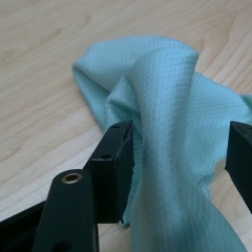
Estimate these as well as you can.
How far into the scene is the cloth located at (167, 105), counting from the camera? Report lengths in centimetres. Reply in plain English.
Relative to the camera, the cloth located at (167, 105) sits at a depth of 10.1 cm.
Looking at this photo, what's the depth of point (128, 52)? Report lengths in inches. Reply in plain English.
The distance between the lens and point (128, 52) is 6.5 in.
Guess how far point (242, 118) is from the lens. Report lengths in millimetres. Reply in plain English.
Relative to the camera, point (242, 118) sits at a depth of 157 mm.
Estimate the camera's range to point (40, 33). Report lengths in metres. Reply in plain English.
Along the camera's viewing axis, point (40, 33) is 0.233 m out.
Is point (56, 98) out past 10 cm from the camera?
yes
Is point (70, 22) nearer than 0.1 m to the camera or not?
no
